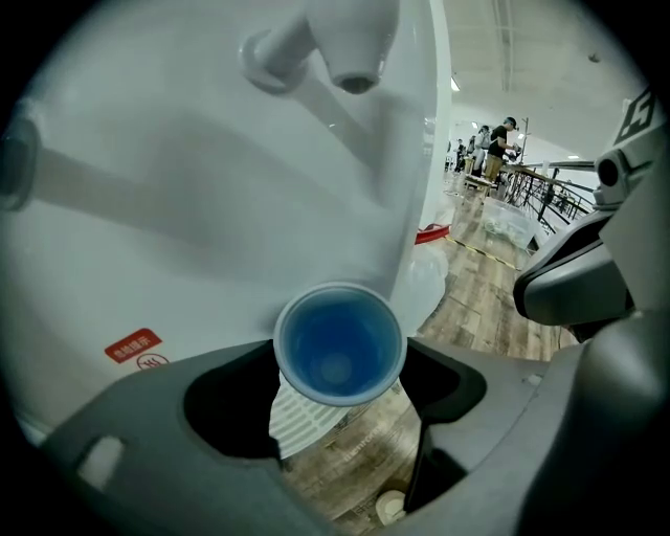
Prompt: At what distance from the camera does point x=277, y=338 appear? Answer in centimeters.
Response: about 8.9 centimetres

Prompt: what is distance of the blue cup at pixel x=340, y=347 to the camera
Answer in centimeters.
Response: about 11.5 centimetres

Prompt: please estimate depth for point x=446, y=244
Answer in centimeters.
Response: about 113.8 centimetres

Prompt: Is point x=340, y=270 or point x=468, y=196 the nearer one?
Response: point x=340, y=270

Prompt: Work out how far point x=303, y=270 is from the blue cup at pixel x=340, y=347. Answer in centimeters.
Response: about 6.8 centimetres

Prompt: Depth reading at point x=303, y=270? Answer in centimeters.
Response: about 9.3 centimetres

